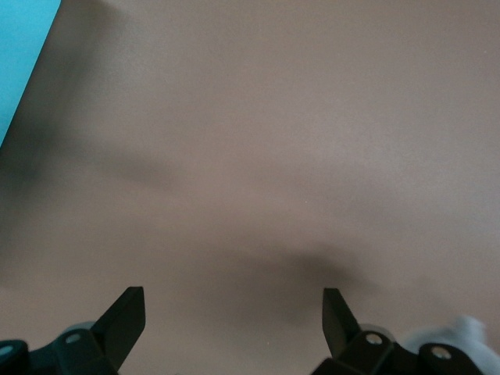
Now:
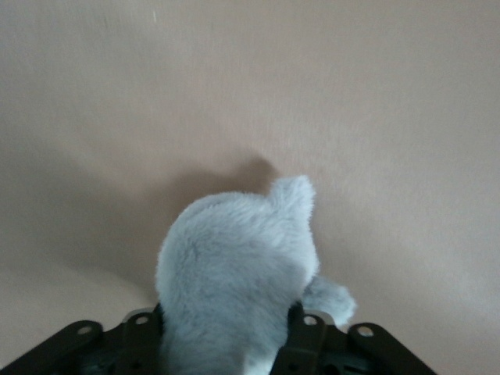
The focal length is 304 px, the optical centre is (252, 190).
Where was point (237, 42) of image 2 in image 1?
[337, 200]
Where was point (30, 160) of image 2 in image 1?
[270, 264]
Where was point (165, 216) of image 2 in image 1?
[321, 271]
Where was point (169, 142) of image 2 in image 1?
[318, 243]
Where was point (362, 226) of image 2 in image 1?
[408, 254]
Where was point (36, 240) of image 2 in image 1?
[275, 291]
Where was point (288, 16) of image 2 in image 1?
[355, 184]
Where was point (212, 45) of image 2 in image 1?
[327, 205]
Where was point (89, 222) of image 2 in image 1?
[293, 280]
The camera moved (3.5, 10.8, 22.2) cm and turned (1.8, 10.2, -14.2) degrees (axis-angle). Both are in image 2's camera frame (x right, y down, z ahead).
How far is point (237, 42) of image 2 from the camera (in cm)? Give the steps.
In image 1: (337, 200)
Lens distortion: small
Without the rotation = (337, 200) rotated by (-1.8, -10.2, 14.2) degrees = (276, 222)
Parallax in y = 222 - 42 = 180 px
Pixels from centre = 222 - 190 = 32 px
Depth = (focal length * move down - pixels from centre * move ahead) / parallax = (304 * 10.8 - 32 * 22.2) / 180 = (3283.2 - 710.4) / 180 = 2572.8 / 180 = 14.3 cm
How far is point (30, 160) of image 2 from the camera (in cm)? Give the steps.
In image 1: (270, 264)
Lens distortion: small
Without the rotation = (270, 264) rotated by (-1.8, -10.2, 14.2) degrees = (196, 270)
Parallax in x = 196 - 30 = 166 px
Pixels from centre = 196 - 252 = -56 px
Depth = (focal length * move right - pixels from centre * move ahead) / parallax = (304 * 3.5 - (-56) * 22.2) / 166 = (1064 - (-1243.2)) / 166 = 2307.2 / 166 = 13.9 cm
